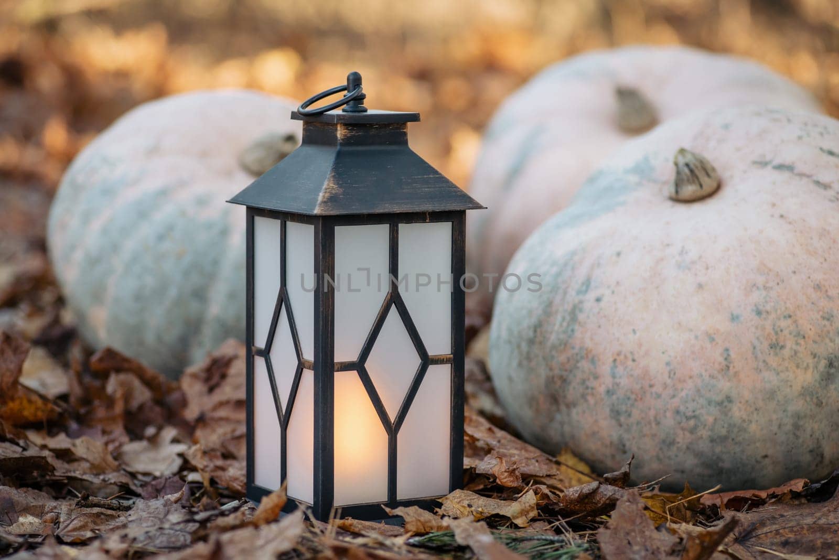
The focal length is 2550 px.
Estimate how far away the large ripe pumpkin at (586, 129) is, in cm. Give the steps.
Edge pixels: (466, 308), (811, 97)
Physical size: about 34.3 cm
Apparent size = sqrt((811 - 466)^2 + (308 - 97)^2) = 404 px
Distance = focal length * physical size / apparent size = 2550 * 34.3 / 404 = 216.5 cm
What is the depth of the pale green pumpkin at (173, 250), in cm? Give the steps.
Edge pixels: (176, 94), (176, 376)
Physical size: about 22.4 cm
Apparent size = 376 - 94 = 282 px
Distance = focal length * physical size / apparent size = 2550 * 22.4 / 282 = 202.6 cm
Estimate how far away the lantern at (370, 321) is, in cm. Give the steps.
Edge pixels: (353, 71), (378, 519)
Physical size: about 28.2 cm
Apparent size = sqrt((378 - 353)^2 + (519 - 71)^2) = 449 px
Distance = focal length * physical size / apparent size = 2550 * 28.2 / 449 = 160.2 cm
